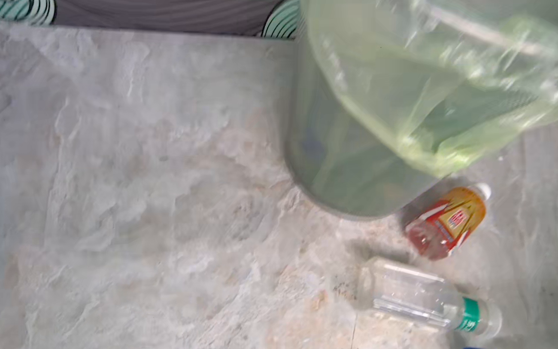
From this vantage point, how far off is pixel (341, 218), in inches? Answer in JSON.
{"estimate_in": 16}
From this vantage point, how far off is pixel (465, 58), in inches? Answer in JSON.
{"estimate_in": 5}
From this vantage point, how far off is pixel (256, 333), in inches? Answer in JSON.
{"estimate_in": 13}
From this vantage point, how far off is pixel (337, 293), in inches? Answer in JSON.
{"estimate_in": 14}
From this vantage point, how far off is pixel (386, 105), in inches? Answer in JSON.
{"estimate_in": 8}
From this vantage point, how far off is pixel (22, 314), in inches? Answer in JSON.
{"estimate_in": 12}
